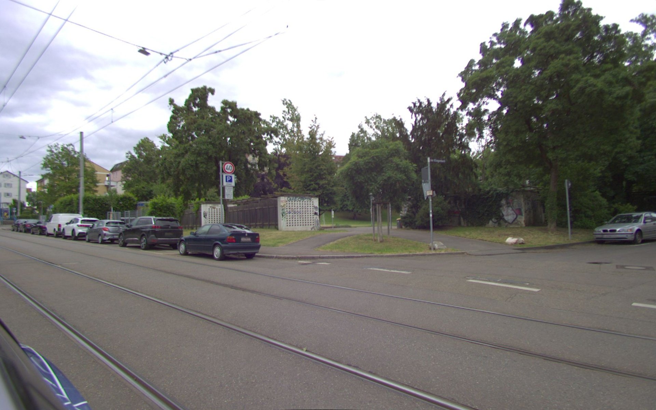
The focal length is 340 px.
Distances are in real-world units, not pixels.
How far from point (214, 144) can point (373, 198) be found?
9635 mm

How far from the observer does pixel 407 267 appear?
1103 cm

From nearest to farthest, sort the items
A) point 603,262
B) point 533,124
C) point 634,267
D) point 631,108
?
1. point 634,267
2. point 603,262
3. point 631,108
4. point 533,124

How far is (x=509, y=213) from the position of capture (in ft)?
73.7

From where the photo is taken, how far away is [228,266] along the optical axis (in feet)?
40.5

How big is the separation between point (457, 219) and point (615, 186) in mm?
11419

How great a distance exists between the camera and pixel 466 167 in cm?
2449

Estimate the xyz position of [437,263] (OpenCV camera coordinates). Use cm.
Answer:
(386, 198, 1153)

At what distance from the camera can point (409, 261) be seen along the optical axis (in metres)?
12.2

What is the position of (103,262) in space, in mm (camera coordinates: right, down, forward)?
(-8252, 2163, 12825)

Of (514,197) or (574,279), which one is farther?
(514,197)

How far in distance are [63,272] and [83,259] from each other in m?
4.21

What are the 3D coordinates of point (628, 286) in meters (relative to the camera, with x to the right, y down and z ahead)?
(6.58, 1.73, 7.35)

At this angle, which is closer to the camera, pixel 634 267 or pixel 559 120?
pixel 634 267

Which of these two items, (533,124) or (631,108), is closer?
(631,108)

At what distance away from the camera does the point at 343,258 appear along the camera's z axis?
42.8ft

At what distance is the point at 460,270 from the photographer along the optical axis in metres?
10.00

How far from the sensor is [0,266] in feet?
40.0

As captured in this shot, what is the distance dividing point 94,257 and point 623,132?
24.2 meters

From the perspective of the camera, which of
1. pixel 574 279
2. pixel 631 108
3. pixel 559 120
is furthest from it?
pixel 559 120

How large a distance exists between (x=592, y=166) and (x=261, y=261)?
20297 millimetres

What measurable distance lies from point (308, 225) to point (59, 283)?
18893 millimetres

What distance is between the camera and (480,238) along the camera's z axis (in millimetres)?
18291
